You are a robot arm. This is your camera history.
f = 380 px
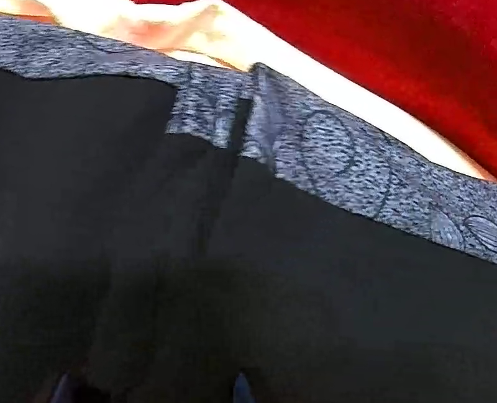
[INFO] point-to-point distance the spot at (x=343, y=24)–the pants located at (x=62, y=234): 0.197 m
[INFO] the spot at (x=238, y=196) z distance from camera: 0.163 m
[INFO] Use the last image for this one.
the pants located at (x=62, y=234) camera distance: 0.141 m
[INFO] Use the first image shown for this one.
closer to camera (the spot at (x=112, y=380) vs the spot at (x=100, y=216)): the spot at (x=112, y=380)
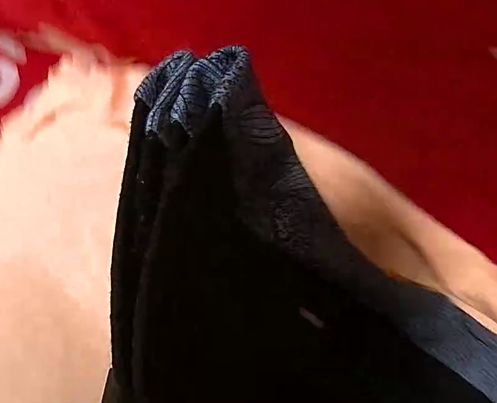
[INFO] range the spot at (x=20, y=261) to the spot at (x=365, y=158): 0.322 m
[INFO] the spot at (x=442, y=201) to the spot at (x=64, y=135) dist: 0.326 m
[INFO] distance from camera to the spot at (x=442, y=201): 0.217 m
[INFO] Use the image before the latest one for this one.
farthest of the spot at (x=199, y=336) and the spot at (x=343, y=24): the spot at (x=343, y=24)
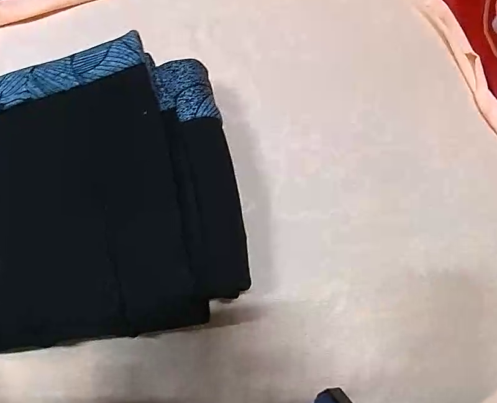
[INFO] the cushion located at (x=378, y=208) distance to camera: 0.296 m
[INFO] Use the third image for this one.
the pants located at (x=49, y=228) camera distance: 0.195 m
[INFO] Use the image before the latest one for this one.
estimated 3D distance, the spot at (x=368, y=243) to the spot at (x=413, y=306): 0.051 m
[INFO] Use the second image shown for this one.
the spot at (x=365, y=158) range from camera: 0.240 m
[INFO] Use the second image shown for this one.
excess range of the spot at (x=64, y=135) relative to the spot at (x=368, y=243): 0.092 m
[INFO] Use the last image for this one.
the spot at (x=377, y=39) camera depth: 0.359 m
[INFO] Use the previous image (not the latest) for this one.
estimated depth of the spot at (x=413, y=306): 0.221 m
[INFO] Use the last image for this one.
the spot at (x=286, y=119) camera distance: 0.308 m
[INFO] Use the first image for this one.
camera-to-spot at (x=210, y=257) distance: 0.149 m
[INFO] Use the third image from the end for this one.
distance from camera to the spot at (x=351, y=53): 0.229 m
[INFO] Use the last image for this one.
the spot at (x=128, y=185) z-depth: 0.205 m
